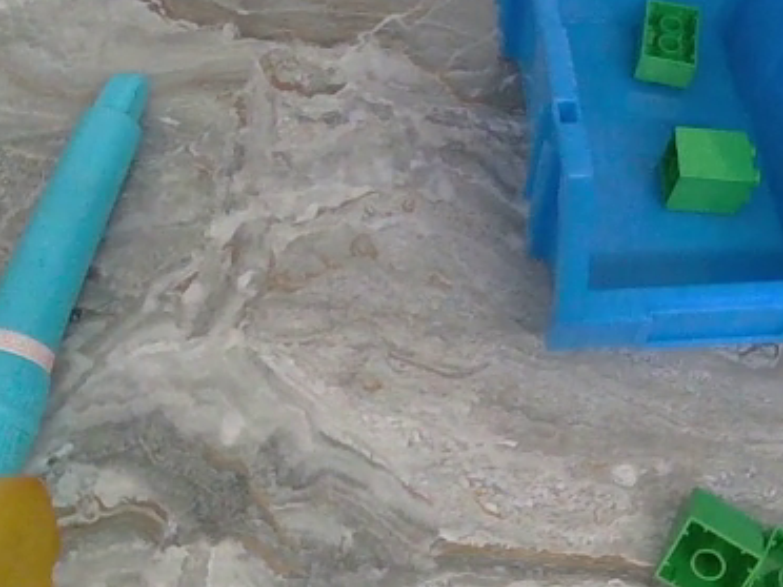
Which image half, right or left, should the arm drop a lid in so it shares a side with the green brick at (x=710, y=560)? right
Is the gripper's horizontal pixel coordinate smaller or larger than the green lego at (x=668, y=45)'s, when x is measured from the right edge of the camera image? larger
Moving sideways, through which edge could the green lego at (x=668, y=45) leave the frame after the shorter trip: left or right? right
